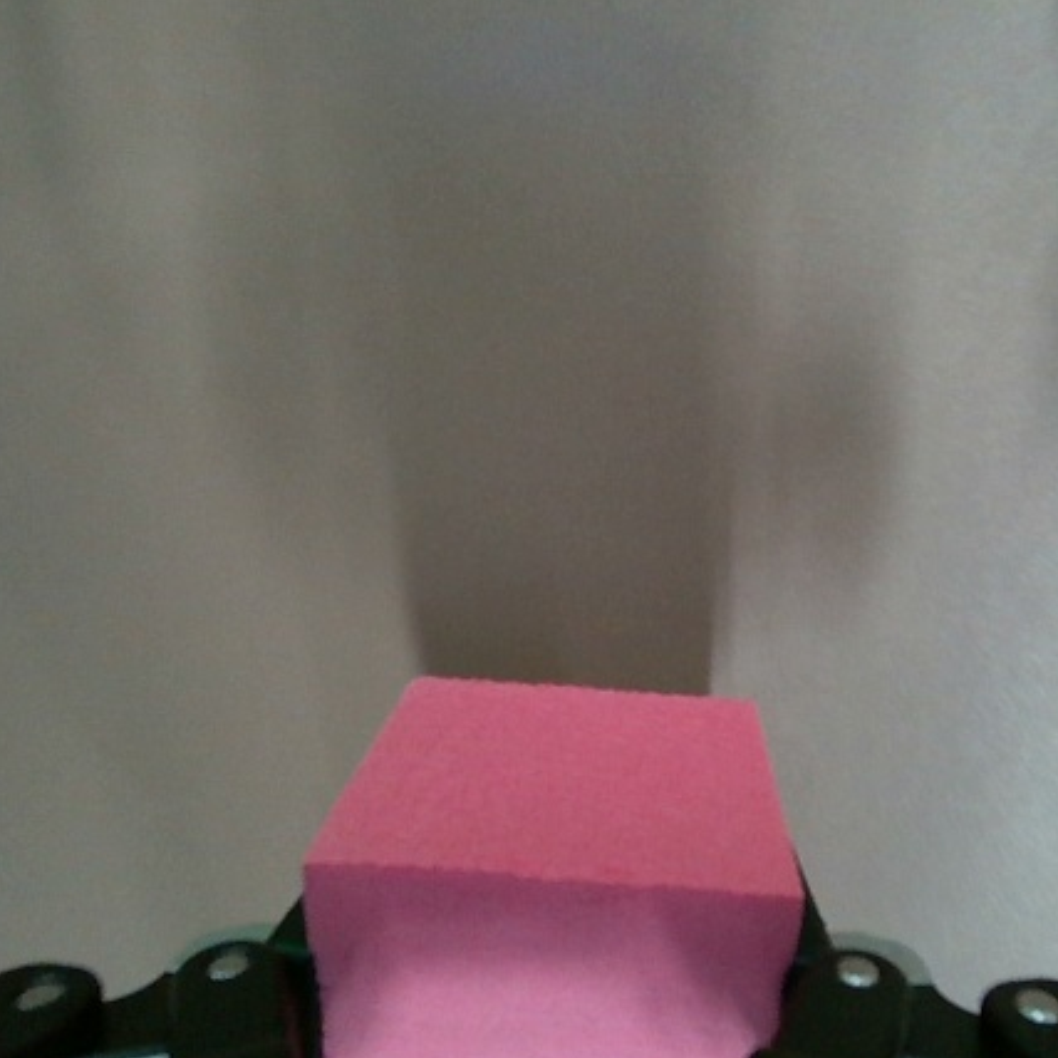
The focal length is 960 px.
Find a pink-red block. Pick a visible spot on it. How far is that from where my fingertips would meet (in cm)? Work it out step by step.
Where the fingertips would meet: at (569, 908), depth ≈ 16.4 cm
Pink-red block: at (553, 893), depth ≈ 11.3 cm
Forward = object depth - fingertip depth = 11.3 - 16.4 = -5.1 cm
Right of the fingertips ≈ 0.1 cm
Down from the fingertips ≈ -2.1 cm
Total distance = √(forward² + right² + down²) = √((-5.1)² + 0.1² + (-2.1)²) = 5.5 cm
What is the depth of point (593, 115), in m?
0.188
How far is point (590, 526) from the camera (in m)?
0.208
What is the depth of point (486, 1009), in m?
0.117
